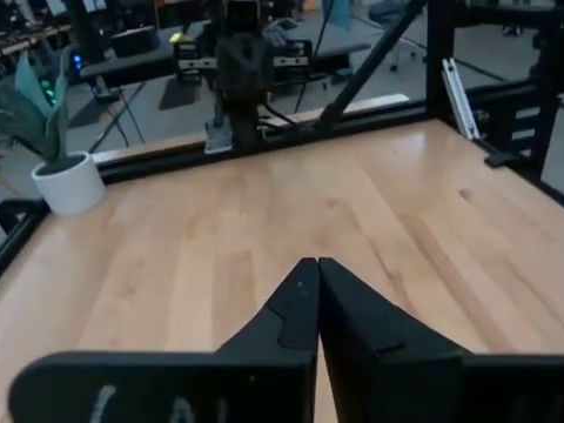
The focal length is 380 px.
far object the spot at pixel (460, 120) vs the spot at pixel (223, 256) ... the spot at pixel (460, 120)
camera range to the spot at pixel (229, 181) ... 65.4 centimetres
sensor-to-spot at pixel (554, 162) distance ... 213.5 centimetres
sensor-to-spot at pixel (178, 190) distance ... 65.6 centimetres
